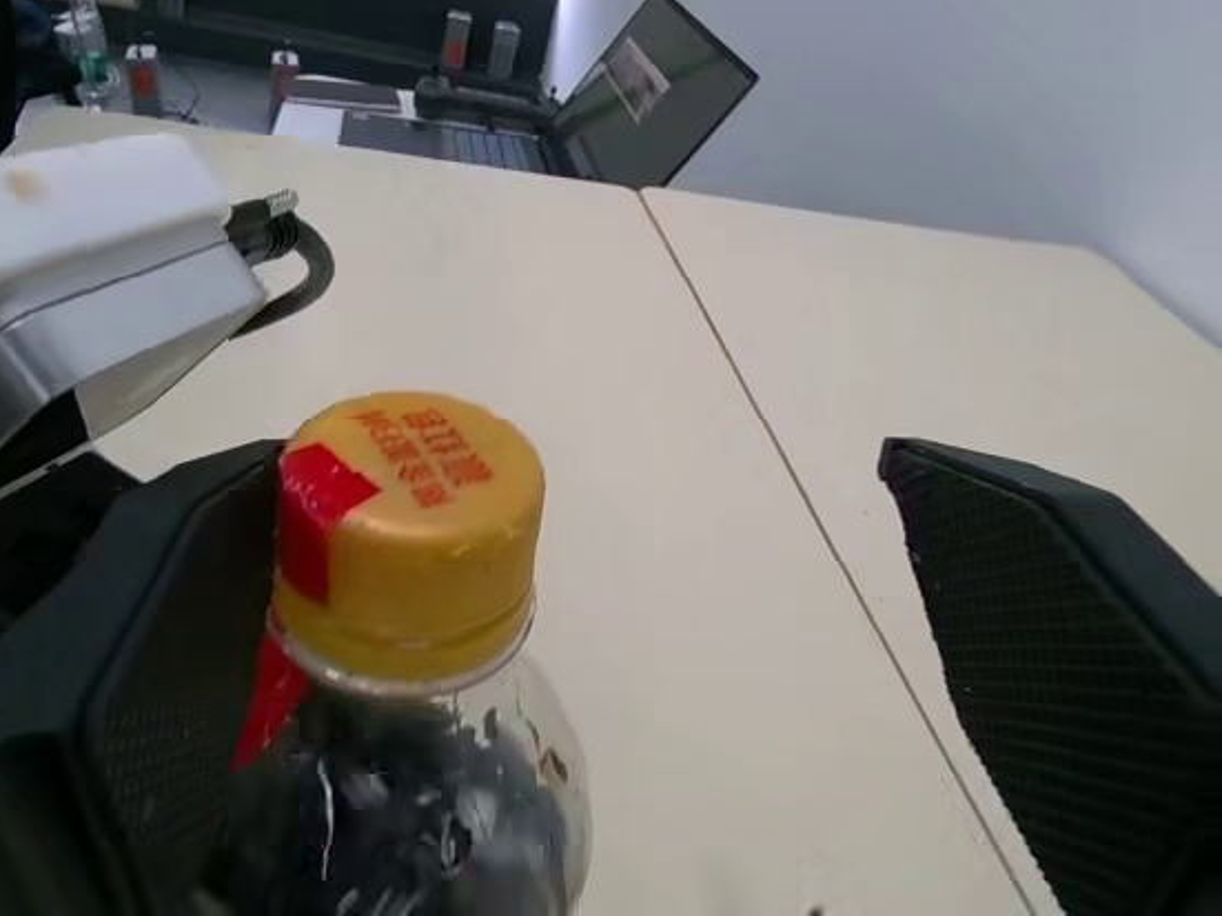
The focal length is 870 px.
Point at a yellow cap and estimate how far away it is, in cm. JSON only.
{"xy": [411, 493], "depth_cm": 9.1}
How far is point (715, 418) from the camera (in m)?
0.41
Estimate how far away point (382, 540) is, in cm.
8.6
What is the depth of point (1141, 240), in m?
0.67
